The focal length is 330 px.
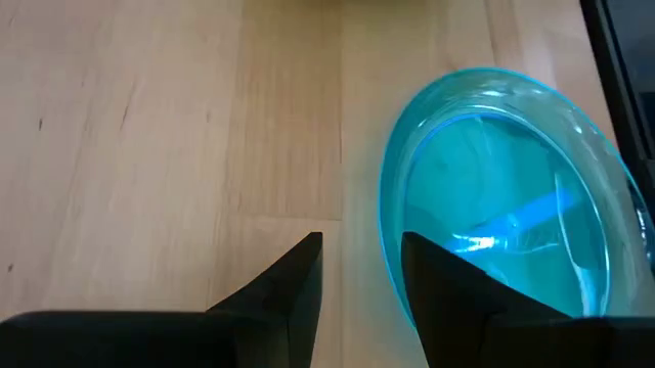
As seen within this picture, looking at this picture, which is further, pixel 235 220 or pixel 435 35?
pixel 435 35

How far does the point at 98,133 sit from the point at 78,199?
2.4 centimetres

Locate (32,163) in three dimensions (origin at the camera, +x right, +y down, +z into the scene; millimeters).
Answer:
(-94, -8, 103)

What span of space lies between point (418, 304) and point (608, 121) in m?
0.212

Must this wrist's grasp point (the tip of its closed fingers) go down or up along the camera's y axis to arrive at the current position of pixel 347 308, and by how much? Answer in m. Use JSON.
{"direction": "down", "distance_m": 0.026}

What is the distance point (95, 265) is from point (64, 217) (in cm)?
1.8

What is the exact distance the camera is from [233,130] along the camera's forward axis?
128 millimetres

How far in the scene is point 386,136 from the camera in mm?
150

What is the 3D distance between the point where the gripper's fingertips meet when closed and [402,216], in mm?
38

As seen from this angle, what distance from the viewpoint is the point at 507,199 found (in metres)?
0.160

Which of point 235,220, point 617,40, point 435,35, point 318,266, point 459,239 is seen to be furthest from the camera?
point 617,40

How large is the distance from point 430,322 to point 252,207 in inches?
2.83

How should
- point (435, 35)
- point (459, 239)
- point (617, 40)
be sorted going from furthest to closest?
point (617, 40)
point (435, 35)
point (459, 239)

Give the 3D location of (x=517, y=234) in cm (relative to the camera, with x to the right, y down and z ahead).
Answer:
(8.9, 2.2, 15.6)

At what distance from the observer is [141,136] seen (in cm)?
11.6

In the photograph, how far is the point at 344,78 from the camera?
0.497 feet

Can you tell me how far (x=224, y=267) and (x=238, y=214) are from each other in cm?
1.9

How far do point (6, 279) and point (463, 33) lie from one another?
0.224 m

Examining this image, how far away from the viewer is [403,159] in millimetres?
148

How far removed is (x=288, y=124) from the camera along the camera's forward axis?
0.136 m

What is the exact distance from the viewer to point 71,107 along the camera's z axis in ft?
0.365

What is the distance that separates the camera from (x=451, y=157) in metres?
0.157

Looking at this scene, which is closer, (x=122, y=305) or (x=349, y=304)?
(x=122, y=305)

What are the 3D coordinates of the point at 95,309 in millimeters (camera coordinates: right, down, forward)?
(-70, 37, 98)

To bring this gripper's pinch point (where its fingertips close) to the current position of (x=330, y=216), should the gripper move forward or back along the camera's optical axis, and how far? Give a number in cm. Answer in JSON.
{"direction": "forward", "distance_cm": 2.1}

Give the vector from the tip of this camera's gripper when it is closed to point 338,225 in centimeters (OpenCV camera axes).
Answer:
(-0.7, -0.4, 2.1)

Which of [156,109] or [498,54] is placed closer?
[156,109]
